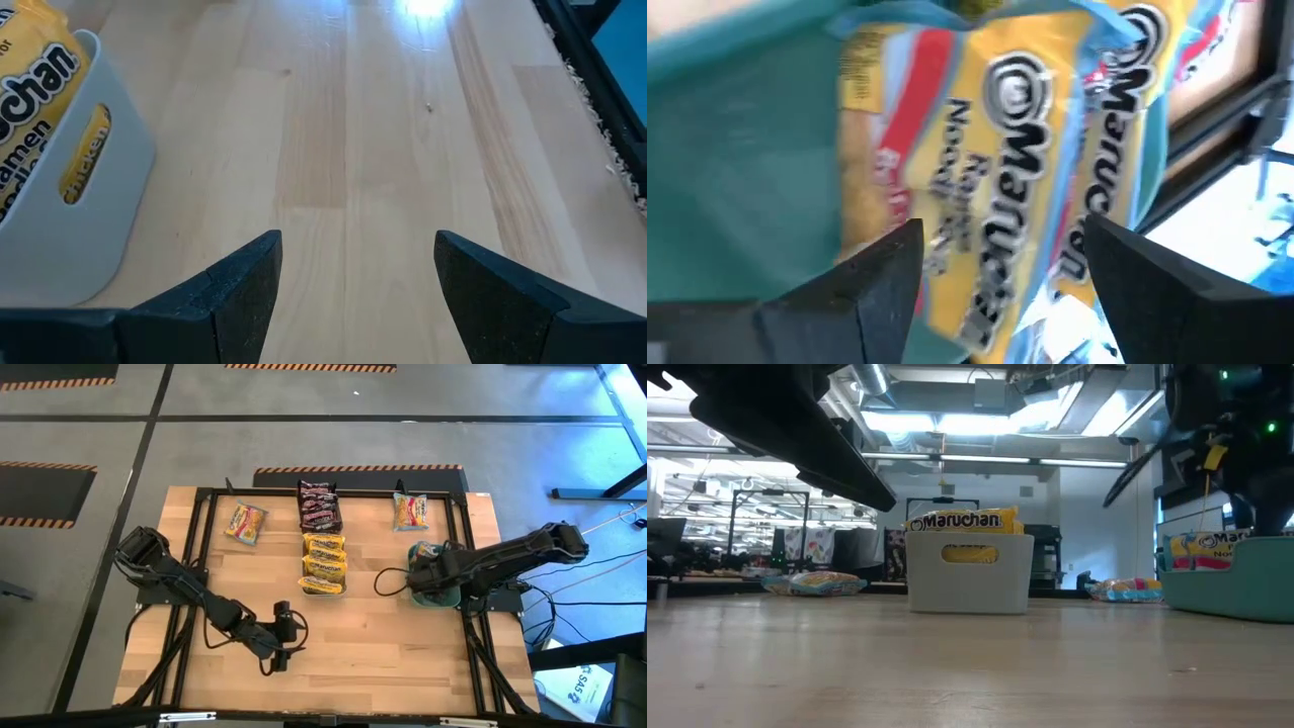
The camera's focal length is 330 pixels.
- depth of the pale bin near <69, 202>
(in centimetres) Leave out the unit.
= 15.2
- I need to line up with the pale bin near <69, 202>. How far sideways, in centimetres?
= left by 13.0
